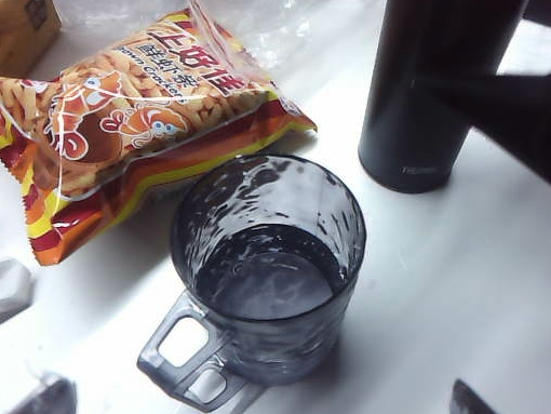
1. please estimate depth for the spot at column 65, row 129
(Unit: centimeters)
25.7 cm from the camera.
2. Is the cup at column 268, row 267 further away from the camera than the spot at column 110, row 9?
no
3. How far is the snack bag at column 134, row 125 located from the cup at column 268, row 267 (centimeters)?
They're about 10.4 cm apart.
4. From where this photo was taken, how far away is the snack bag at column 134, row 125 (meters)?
Roughly 0.264 m from the viewpoint.
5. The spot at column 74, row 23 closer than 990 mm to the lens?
yes
